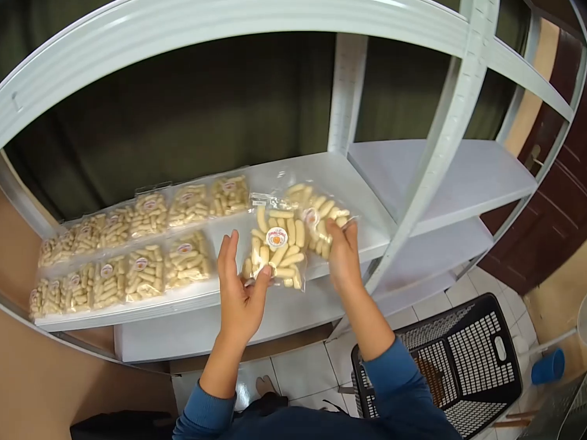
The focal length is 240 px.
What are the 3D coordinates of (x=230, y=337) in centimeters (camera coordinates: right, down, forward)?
(-7.7, 14.4, 26.4)

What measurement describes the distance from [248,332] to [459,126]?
39.0cm

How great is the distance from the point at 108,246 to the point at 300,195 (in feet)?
1.349

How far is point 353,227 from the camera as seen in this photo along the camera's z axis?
1.164 ft

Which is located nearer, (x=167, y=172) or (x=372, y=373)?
(x=372, y=373)

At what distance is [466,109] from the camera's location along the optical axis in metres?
0.231

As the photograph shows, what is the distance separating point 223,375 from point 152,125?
46.2cm

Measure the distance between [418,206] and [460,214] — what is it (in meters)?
0.279

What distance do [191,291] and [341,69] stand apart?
1.740 feet

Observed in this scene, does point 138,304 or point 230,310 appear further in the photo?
point 138,304

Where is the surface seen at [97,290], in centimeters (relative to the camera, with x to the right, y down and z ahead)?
(-35.8, 12.5, 31.7)

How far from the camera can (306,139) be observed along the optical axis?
562 mm

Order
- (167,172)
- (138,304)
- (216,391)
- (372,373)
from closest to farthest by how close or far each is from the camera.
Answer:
(216,391), (372,373), (138,304), (167,172)

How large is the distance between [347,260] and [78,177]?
0.615 meters

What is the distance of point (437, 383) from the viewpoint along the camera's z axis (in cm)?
66.3

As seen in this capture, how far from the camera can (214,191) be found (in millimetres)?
502

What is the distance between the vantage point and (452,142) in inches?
10.69

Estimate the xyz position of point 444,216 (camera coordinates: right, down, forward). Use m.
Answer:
(0.374, -0.013, 0.511)

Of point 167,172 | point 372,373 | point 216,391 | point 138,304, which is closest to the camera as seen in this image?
point 216,391

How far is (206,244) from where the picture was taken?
0.408 metres

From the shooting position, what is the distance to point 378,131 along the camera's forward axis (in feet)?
2.004

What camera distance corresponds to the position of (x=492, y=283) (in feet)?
4.970
